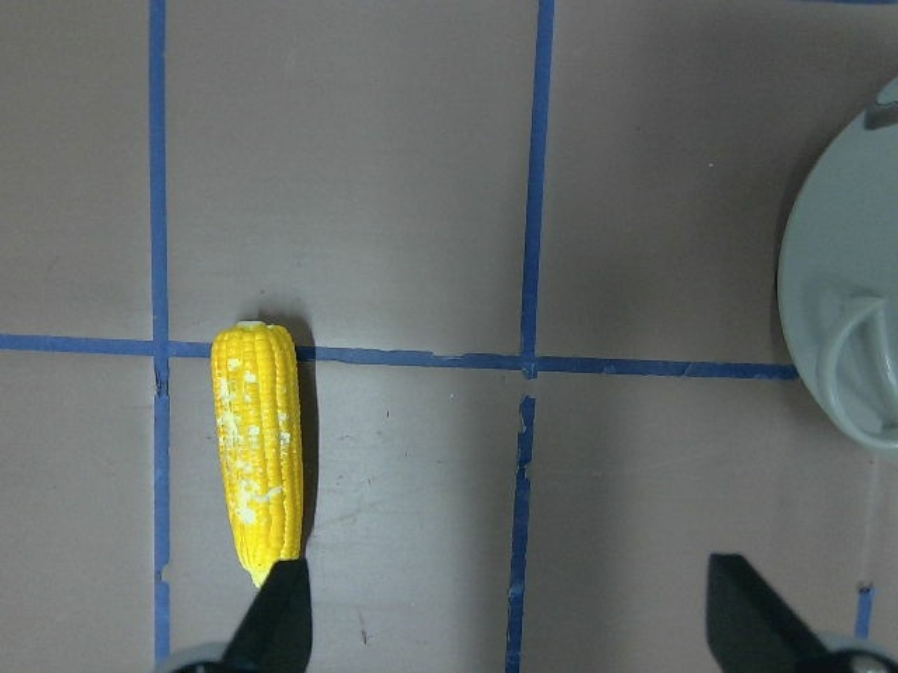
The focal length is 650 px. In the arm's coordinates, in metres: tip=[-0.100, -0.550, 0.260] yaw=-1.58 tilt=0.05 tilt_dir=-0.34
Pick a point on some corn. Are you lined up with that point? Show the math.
Corn: pixel (254, 356)
Spot straight below the gripper: (468, 399)
Offset right in the picture ~ -0.126 m
Offset up in the picture ~ 0.036 m
Picture right, in the arm's axes = (cos(yaw), sin(yaw)) = (cos(-1.58), sin(-1.58)) = (-0.009, -1.000)
Picture up, in the arm's axes = (-sin(yaw), cos(yaw)) = (1.000, -0.009)
Move = offset right * picture right + offset up * picture up = -0.126 * (-0.009, -1.000) + 0.036 * (1.000, -0.009) = (0.037, 0.126) m
Target = tip + move = (-0.100, -0.550) + (0.037, 0.126) = (-0.063, -0.424) m
Distance to move = sqrt(0.037**2 + 0.126**2) = 0.131 m
Lined up (within 0.02 m)? 0.131 >= 0.02, so no
